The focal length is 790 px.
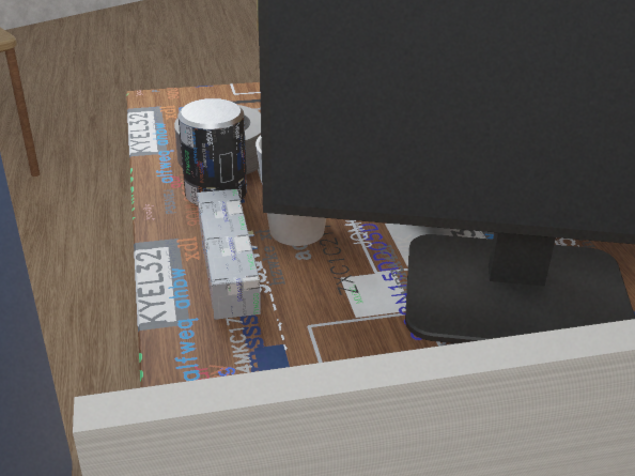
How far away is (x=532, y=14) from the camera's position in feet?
2.078

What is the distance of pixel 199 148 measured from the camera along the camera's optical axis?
87.0 cm

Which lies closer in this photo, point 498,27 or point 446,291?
point 498,27

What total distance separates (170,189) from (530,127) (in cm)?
45.3

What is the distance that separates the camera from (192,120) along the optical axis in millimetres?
863

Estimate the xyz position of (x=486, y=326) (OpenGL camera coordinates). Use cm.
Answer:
(15.9, -8.3, -73.9)

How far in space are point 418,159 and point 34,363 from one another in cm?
86.6

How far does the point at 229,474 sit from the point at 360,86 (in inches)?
16.44

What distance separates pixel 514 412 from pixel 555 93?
37.6 centimetres

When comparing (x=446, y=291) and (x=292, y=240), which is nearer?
(x=446, y=291)

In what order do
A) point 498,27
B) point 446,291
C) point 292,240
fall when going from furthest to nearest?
point 292,240 → point 446,291 → point 498,27

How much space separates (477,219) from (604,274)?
6.57 inches

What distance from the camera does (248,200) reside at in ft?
3.072

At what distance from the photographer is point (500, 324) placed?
2.433ft

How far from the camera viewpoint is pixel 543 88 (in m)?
0.667

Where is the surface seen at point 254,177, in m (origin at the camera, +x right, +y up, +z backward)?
(-0.078, 0.076, -0.983)

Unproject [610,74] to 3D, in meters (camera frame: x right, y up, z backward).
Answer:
(0.244, 0.136, -0.653)

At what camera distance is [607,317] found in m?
0.754

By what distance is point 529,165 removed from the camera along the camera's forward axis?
2.324 ft

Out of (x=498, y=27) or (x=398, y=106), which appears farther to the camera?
(x=398, y=106)

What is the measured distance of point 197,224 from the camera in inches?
35.12

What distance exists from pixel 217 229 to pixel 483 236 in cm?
29.9

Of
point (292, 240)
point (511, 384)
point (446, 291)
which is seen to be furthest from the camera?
point (292, 240)
